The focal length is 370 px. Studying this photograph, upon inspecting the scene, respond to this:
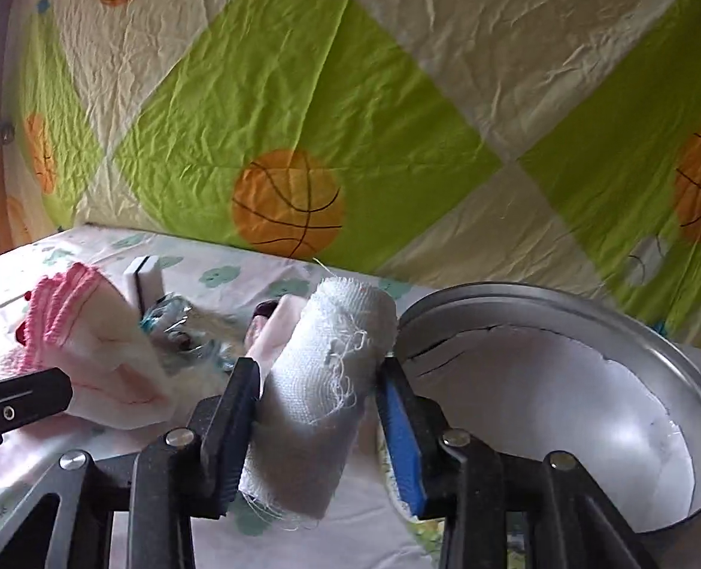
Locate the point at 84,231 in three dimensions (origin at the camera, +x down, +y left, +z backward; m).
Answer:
(-0.093, 0.477, -0.533)

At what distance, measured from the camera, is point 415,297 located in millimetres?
424

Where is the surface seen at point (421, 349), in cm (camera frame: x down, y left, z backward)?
(5.4, -6.0, -30.2)

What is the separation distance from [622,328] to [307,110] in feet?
1.29

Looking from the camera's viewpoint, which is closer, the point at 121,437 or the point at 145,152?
the point at 121,437

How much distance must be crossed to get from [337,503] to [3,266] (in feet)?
1.85

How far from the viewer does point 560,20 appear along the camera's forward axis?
0.26 m

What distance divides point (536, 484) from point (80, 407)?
20.9cm

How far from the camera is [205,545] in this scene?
138 millimetres

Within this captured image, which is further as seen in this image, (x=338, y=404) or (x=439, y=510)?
(x=338, y=404)

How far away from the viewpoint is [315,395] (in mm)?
106

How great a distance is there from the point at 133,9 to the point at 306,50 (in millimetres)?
304

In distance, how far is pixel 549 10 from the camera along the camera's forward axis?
0.26 m

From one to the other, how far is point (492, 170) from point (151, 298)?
0.36 metres

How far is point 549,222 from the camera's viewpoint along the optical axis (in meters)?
0.38

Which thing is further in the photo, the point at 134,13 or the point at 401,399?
the point at 134,13

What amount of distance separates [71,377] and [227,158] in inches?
13.25

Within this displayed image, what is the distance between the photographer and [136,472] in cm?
6.0

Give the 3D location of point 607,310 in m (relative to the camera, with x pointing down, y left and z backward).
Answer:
(0.027, -0.249, -0.291)

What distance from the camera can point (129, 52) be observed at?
1.258 ft

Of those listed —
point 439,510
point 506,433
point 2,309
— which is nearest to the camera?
point 439,510

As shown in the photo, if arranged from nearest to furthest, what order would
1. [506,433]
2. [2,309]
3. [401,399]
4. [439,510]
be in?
[439,510], [401,399], [506,433], [2,309]

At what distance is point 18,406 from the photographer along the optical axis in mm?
85
